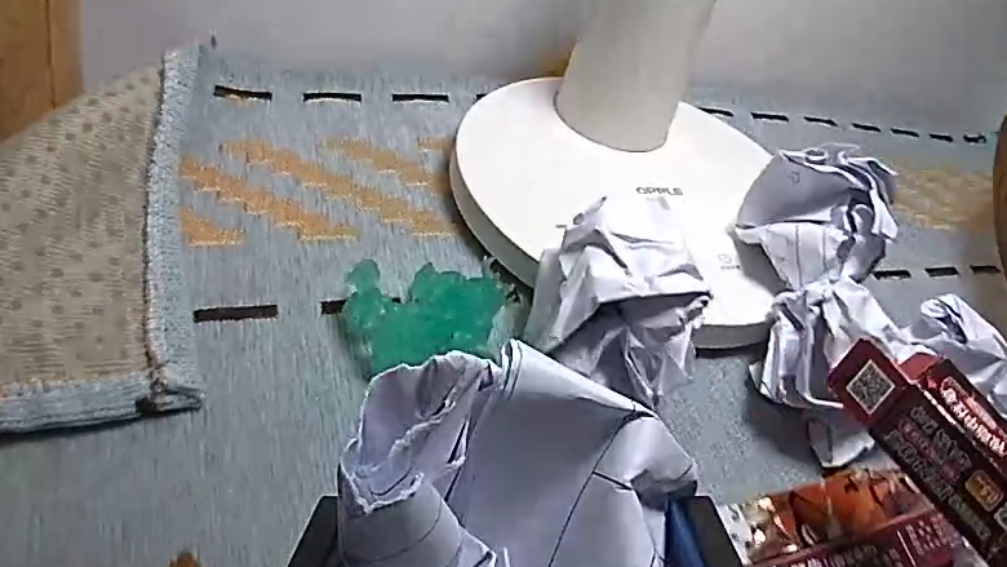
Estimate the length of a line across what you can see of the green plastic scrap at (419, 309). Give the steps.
Physical size ≈ 5.3 cm
Endpoints: (340, 325), (509, 292)
Size in pixels = sqrt((509 - 340)^2 + (325 - 292)^2) = 172 px
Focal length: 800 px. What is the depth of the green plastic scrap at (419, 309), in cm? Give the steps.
Distance = focal length * physical size / size in pixels = 800 * 5.3 / 172 = 24.7 cm
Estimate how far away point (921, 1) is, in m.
0.411
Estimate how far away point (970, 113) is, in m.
0.499
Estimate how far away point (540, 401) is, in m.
0.108
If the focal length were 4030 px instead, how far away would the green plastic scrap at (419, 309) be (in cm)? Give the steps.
Distance = focal length * physical size / size in pixels = 4030 * 5.3 / 172 = 124.2 cm
